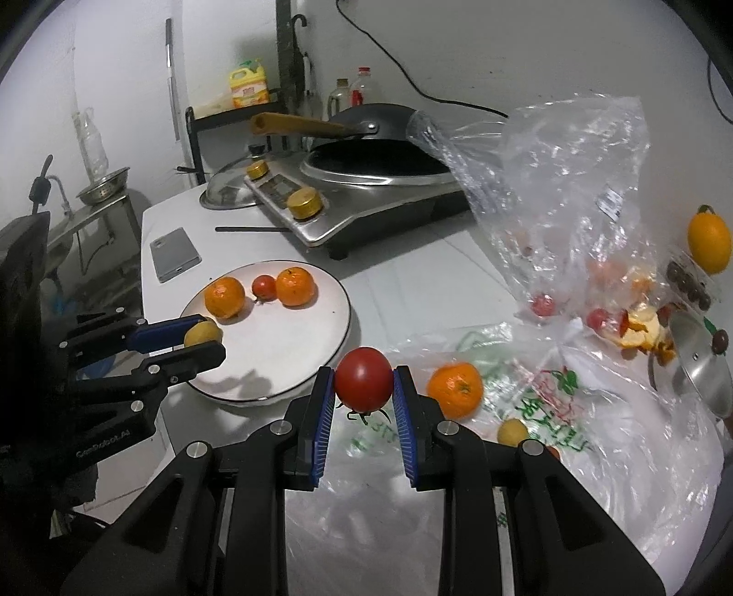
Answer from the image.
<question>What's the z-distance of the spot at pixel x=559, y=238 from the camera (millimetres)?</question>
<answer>~242 millimetres</answer>
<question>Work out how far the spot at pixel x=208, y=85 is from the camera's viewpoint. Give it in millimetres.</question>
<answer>~755 millimetres</answer>
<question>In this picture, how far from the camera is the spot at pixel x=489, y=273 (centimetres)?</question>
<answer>~34.4 centimetres</answer>
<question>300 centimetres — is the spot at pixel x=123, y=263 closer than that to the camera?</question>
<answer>yes</answer>
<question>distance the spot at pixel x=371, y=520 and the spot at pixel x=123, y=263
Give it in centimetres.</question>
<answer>~187.8 centimetres</answer>
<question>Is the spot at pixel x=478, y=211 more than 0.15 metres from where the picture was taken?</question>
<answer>yes</answer>
